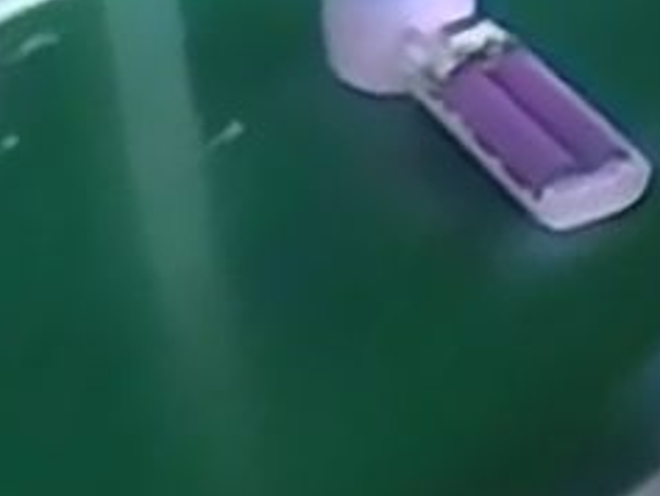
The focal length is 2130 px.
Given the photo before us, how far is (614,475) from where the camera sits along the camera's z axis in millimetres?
957

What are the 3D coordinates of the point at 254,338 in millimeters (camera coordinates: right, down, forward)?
(-34, 40, 955)

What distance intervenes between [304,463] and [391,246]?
0.111 m

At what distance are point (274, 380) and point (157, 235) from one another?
0.089m

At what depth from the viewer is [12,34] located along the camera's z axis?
0.845 meters

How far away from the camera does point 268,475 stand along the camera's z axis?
965 mm

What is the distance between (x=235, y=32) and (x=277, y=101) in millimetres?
36

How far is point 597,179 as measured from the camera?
0.663m

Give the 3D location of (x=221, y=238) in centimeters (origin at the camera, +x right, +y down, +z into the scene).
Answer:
(-4.8, -0.4, 94.0)

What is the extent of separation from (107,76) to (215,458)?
0.181 m

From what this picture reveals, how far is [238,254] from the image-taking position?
944 millimetres

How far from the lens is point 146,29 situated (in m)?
0.896

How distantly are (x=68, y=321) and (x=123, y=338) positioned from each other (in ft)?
0.095

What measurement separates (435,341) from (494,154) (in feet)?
0.898

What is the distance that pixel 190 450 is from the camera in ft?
3.104

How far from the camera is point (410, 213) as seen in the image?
0.926 metres

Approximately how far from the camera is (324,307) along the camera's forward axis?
3.126 ft

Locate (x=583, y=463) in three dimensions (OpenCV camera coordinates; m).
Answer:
(0.113, 0.096, 0.956)
